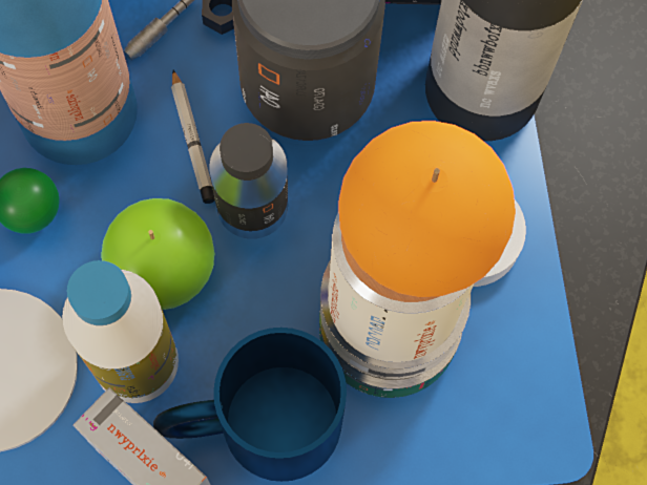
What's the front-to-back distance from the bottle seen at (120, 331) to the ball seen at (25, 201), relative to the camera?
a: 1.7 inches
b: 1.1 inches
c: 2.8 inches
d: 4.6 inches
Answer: d
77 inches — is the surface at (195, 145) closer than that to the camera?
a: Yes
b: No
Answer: a
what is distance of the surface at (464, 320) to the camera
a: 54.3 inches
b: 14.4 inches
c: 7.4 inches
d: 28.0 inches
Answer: d
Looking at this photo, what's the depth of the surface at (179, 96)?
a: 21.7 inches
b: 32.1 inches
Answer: b
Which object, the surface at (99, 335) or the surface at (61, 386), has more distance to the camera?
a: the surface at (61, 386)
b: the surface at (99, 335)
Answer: a
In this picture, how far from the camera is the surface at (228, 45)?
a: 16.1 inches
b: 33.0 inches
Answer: b
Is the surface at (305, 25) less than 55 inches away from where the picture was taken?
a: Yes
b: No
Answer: a
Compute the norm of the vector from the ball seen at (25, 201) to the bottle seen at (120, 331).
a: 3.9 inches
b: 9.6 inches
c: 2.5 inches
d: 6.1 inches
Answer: d
